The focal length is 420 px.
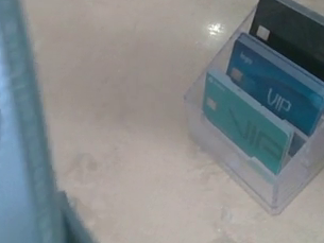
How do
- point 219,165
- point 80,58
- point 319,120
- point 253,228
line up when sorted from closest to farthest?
point 319,120
point 253,228
point 219,165
point 80,58

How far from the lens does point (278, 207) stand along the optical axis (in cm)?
30.8

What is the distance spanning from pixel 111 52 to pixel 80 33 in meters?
0.06

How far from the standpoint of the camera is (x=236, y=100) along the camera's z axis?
0.31m

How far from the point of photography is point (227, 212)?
0.33m

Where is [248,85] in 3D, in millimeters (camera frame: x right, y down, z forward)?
(66, -28, 320)

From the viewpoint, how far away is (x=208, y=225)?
33.0cm

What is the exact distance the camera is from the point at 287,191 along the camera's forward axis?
297mm

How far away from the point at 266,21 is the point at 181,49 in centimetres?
12.0

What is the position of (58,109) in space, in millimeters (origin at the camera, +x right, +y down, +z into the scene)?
(-112, -13, 456)

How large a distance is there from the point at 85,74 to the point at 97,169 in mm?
118

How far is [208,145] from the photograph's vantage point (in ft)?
1.12

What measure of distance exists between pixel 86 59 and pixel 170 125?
14.8 cm

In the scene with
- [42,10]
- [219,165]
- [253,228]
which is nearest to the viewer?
[253,228]

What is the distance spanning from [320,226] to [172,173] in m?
0.13

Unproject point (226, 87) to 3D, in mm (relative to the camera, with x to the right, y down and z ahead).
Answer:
(49, -26, 314)

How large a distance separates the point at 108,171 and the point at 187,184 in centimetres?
8.3

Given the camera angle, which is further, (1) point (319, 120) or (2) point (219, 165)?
(2) point (219, 165)

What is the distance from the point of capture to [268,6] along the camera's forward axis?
309 millimetres

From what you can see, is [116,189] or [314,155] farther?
[116,189]

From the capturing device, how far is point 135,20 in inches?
18.27

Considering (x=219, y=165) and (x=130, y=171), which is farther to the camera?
(x=130, y=171)

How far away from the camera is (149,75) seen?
1.384 feet
